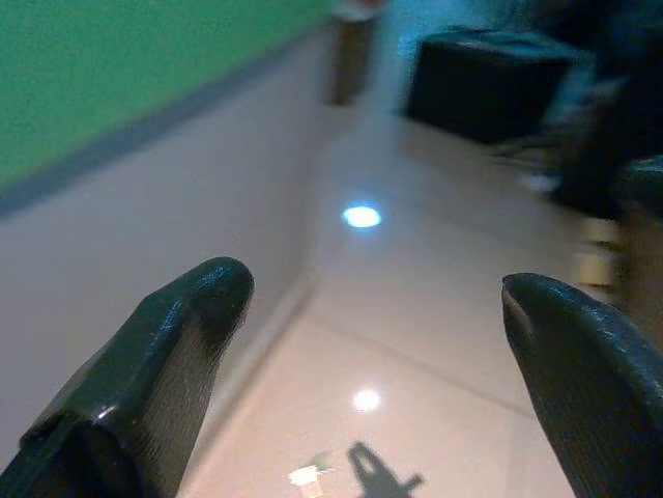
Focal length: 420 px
The photo places the point at column 160, row 399 at a depth of 0.064 m.
The photo places the point at column 61, row 122 at a depth of 0.278 m.
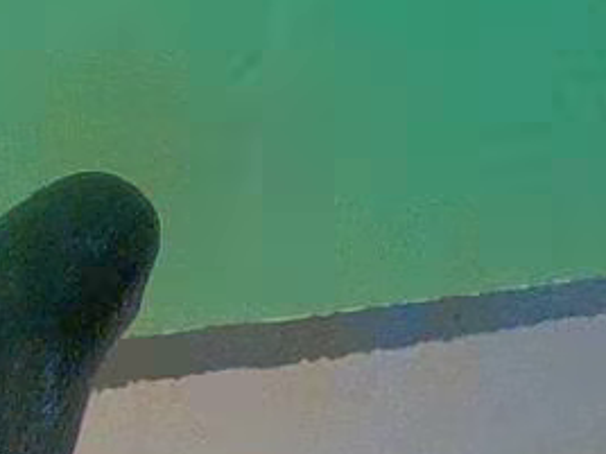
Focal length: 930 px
The photo places the point at column 385, row 416 at a depth of 0.340 m.
The photo places the point at column 14, row 41 at a depth of 0.160 m.
